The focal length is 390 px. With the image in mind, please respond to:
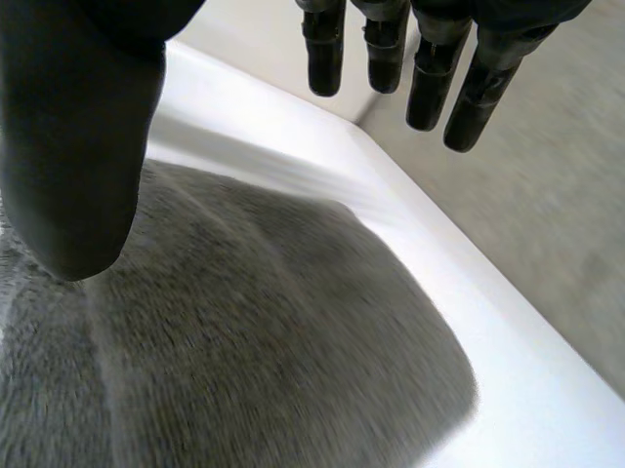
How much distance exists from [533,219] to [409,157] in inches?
11.69

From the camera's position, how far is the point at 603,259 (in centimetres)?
57.0

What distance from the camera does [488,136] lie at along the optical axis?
2.380ft

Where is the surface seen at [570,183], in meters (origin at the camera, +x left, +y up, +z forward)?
(-0.421, 0.076, 0.613)

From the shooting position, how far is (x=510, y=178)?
68.6 cm

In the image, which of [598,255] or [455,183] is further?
[455,183]

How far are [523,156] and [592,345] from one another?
32.3 cm

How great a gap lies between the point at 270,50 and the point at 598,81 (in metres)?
0.569

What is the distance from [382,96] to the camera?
0.934 m

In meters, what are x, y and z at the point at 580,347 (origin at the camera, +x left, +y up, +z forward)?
(-0.408, -0.176, 0.573)

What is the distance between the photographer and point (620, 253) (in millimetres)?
555

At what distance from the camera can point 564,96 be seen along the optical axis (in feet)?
2.086

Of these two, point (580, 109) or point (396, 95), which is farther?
point (396, 95)

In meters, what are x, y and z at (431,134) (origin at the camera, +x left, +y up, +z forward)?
(-0.261, 0.207, 0.821)

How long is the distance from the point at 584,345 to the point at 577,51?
0.475m

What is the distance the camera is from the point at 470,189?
0.740 metres

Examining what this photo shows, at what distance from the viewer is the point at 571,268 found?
1.961ft

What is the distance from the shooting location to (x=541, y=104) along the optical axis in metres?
0.662

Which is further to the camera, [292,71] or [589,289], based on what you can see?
[292,71]

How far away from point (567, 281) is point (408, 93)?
0.517m

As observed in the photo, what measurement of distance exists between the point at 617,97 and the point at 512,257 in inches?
11.44
